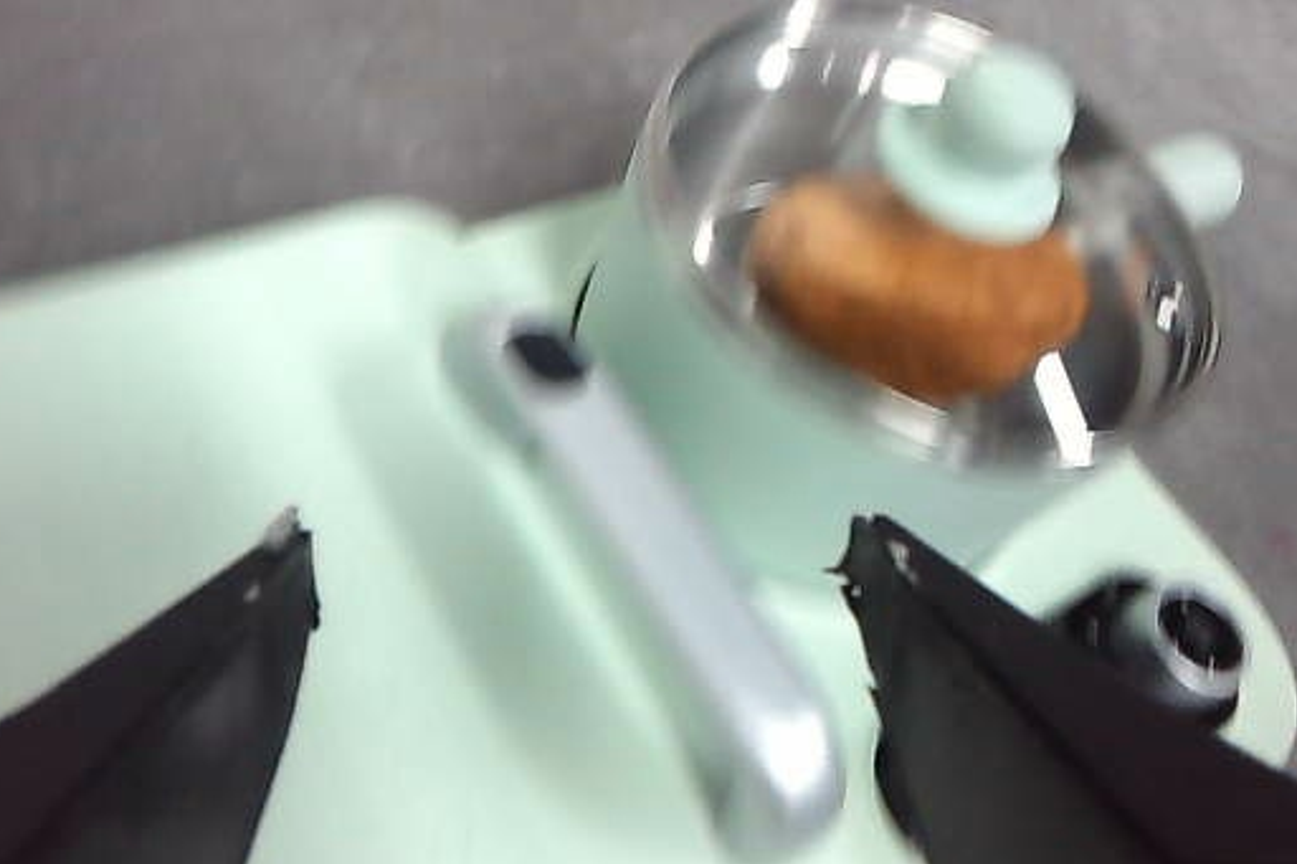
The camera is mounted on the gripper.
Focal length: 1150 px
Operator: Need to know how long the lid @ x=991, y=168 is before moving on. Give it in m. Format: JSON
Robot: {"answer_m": 0.155}
